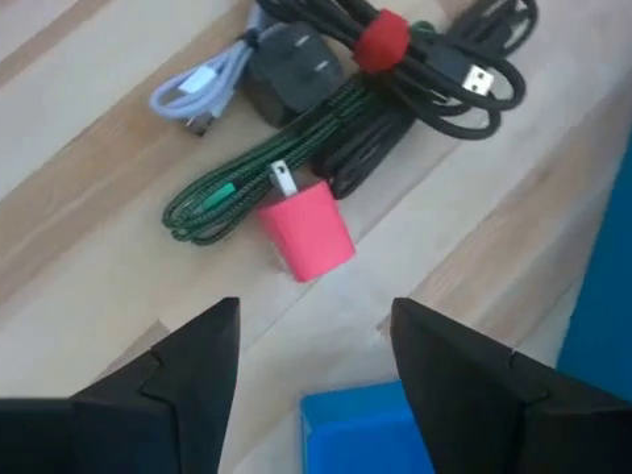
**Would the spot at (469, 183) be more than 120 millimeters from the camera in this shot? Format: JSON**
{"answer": true}

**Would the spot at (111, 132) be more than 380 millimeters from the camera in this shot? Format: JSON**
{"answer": false}

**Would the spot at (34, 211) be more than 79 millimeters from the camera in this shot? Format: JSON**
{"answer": true}

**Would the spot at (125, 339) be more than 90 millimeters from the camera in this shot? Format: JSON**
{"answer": true}

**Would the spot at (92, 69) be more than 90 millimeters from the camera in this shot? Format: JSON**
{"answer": true}

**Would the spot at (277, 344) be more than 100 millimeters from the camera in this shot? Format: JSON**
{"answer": true}

